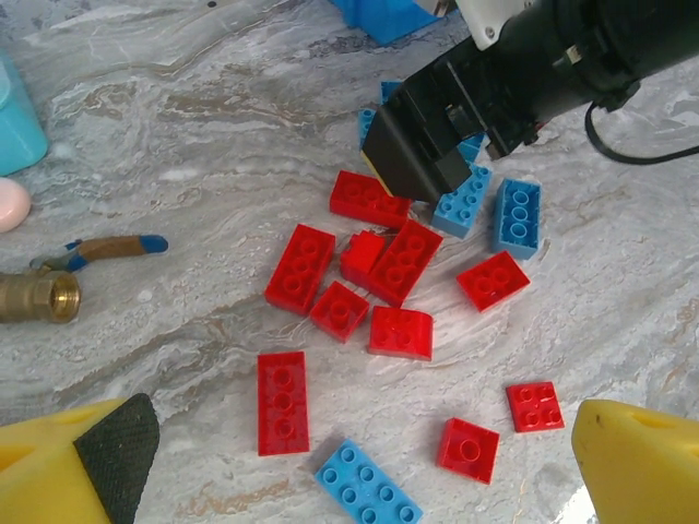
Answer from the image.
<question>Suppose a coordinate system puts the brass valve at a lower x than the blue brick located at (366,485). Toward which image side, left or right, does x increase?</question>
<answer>Right</answer>
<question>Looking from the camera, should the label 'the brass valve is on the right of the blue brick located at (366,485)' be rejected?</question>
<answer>Yes</answer>
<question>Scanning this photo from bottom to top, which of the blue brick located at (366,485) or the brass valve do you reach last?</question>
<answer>The brass valve</answer>
